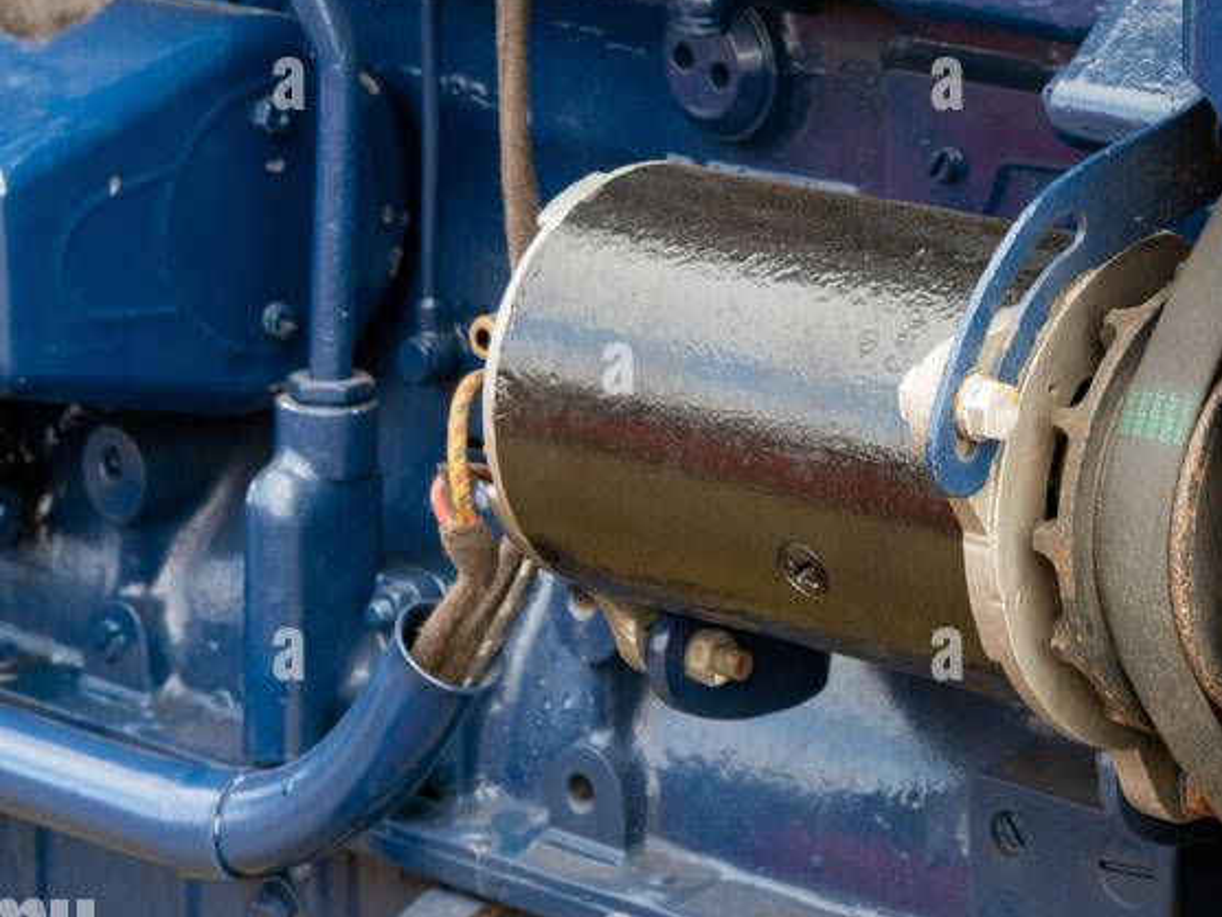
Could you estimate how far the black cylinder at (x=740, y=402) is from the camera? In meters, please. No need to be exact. 1.30 meters.
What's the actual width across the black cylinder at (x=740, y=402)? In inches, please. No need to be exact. It measures about 5 inches.
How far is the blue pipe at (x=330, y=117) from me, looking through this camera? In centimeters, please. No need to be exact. 151 centimeters from the camera.
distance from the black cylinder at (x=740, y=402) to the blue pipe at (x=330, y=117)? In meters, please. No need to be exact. Looks like 0.25 meters.
